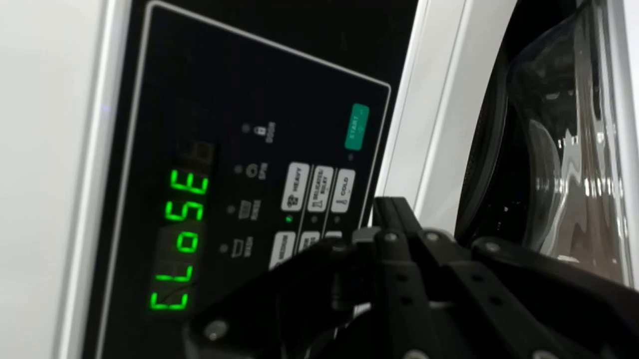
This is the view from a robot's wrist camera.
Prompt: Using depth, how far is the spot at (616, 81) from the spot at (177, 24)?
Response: 27.5 cm

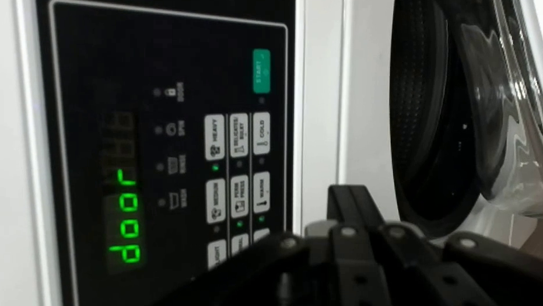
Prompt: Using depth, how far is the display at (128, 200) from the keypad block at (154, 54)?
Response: 6.8 cm

